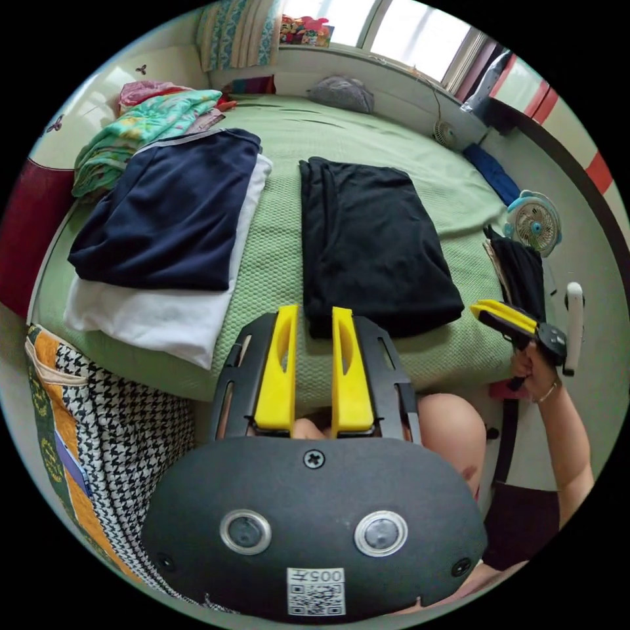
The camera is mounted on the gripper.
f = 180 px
**Looking at this photo, what's the depth of pixel x=473, y=302, in cm?**
31.5 centimetres

**What's the camera's distance to pixel x=289, y=252, in cm?**
27.3 centimetres

**Say how much deeper pixel x=203, y=411 sits than pixel x=441, y=261. Use cm.**
25.7 centimetres

**Depth to pixel x=346, y=214, please. Use cm.**
30.4 centimetres

**From the camera's viewpoint, is pixel x=327, y=182 closer in than pixel x=167, y=386? Write 1 for yes and 0 for no.**
0

